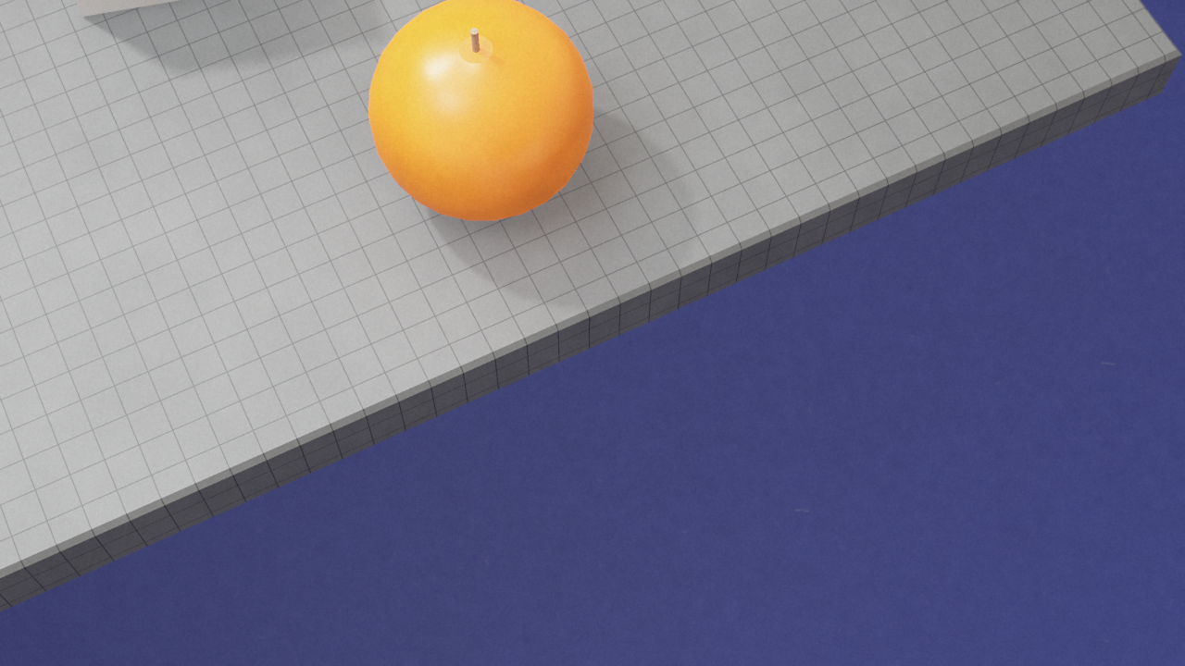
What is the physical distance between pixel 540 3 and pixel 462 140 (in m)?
0.119

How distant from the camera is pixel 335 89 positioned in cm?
65.2

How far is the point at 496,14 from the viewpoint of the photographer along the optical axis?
583mm

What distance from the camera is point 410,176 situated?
587 mm

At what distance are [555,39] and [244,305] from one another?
14.4cm

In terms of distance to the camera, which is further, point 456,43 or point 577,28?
point 577,28

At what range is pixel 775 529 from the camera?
1386mm

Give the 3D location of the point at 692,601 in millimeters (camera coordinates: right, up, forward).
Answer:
(78, -209, 1360)

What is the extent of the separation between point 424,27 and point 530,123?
0.050m

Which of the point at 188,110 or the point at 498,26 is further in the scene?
the point at 188,110

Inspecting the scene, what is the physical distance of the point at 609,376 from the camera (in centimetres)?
144.3

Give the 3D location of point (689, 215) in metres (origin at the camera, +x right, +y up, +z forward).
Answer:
(0.035, 0.042, 0.629)

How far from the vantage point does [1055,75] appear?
65.6cm

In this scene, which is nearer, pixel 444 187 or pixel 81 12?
pixel 444 187

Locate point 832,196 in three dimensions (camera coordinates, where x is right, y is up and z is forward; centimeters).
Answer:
(8.7, 4.9, 63.3)

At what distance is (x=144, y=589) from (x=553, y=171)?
882mm

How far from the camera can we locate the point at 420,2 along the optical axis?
67.0cm

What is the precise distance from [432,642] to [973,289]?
54.1 cm

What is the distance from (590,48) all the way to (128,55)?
0.571 ft

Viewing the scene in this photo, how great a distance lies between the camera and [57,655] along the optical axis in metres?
1.340

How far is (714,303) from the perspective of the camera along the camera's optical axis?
1.473 meters
